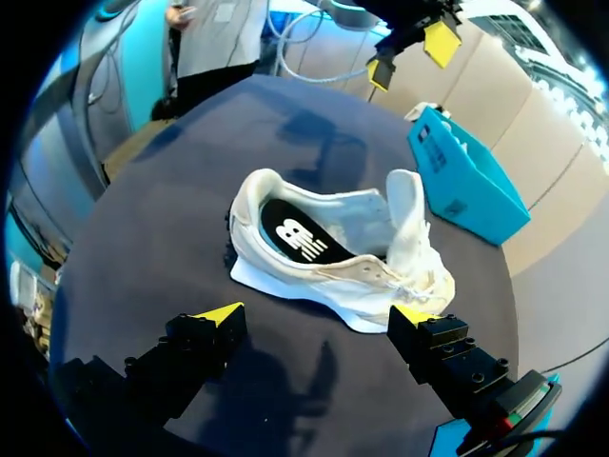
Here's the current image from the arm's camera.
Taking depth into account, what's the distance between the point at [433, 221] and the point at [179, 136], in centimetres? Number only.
56.9
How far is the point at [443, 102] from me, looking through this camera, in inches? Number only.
51.3
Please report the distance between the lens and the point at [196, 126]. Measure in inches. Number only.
13.8
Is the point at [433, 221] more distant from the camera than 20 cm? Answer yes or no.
yes
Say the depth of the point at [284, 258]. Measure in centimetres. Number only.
15.4
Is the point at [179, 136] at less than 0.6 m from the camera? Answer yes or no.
yes
